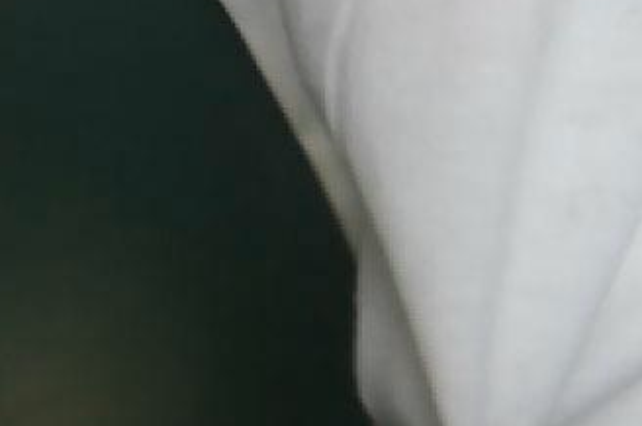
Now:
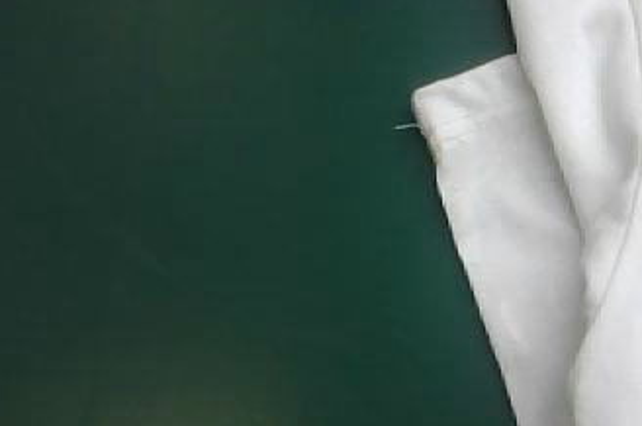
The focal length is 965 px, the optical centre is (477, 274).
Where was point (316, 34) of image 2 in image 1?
out of view
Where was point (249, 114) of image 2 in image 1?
out of view
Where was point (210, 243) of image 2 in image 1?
out of view
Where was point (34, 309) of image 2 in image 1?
out of view
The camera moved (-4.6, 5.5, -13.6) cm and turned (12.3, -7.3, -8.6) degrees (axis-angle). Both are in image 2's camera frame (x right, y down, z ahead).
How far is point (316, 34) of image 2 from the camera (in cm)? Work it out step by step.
In image 1: out of view, so can't triangulate
Estimated depth ≈ 36.4 cm
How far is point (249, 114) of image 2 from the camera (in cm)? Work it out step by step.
In image 1: out of view, so can't triangulate
Estimated depth ≈ 36.1 cm
